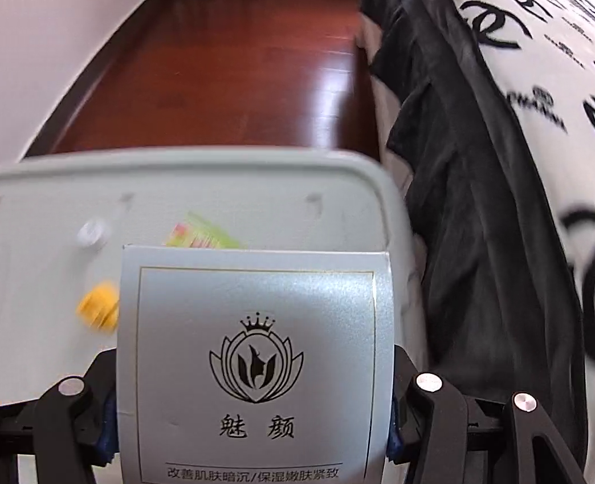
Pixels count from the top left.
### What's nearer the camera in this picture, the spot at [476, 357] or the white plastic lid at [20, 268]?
The spot at [476, 357] is nearer the lens.

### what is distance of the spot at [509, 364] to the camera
20.6 centimetres, roughly.

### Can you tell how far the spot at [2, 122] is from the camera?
It's about 62.6 centimetres away.

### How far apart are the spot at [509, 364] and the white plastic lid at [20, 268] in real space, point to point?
Somewhere around 50.7 centimetres.

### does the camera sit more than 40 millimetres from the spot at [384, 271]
yes

